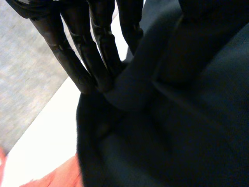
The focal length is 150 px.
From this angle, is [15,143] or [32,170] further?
[15,143]

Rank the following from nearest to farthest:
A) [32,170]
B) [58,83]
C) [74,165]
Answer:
[74,165] < [32,170] < [58,83]

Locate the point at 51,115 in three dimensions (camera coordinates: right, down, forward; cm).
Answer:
(-18.7, 5.3, 38.6)

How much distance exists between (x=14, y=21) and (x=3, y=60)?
0.119m

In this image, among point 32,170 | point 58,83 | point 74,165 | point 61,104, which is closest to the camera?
point 74,165

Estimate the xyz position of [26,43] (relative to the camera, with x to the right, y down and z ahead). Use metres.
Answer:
(-0.296, -0.153, 0.455)

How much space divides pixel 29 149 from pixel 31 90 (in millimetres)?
204

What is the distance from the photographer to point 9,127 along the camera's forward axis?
1.423ft

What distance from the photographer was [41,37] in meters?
0.480

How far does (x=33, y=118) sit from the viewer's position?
0.470 m

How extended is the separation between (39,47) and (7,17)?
0.103 m

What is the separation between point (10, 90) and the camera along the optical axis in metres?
0.434

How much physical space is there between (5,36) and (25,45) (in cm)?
4.9

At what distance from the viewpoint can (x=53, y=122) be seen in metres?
0.345

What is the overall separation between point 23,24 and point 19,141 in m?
0.341

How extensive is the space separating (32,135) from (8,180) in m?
0.110

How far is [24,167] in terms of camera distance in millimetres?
284

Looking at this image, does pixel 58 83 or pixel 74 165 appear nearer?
pixel 74 165

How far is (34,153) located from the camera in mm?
300

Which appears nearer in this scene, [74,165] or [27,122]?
[74,165]

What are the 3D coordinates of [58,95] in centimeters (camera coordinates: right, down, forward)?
(-20.2, 0.1, 46.3)

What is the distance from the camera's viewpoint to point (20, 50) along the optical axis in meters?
0.447

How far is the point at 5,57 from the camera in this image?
42.6cm
